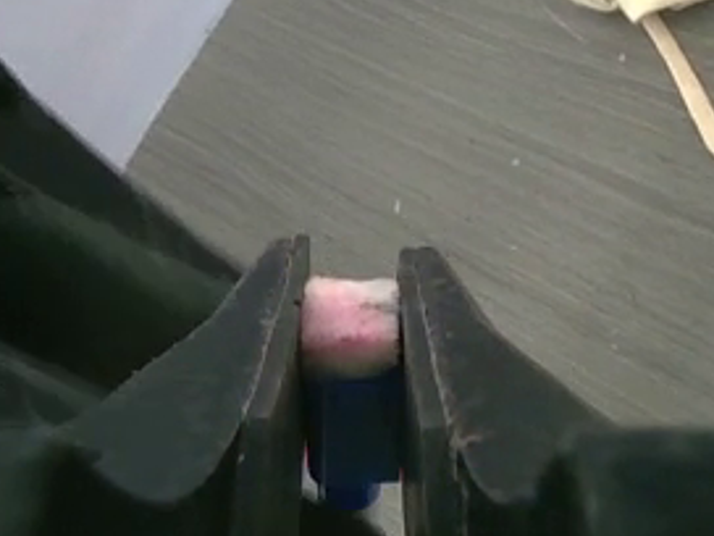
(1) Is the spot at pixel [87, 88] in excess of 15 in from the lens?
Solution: Yes
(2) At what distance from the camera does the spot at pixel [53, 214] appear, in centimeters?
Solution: The depth is 15.2 cm.
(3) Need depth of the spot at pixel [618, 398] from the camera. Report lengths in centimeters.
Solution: The depth is 44.7 cm.
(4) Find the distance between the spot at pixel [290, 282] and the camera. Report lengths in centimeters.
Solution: Its depth is about 12.4 cm.
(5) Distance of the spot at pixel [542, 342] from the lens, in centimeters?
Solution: Roughly 47.5 cm.
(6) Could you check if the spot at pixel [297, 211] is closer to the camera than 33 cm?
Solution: No
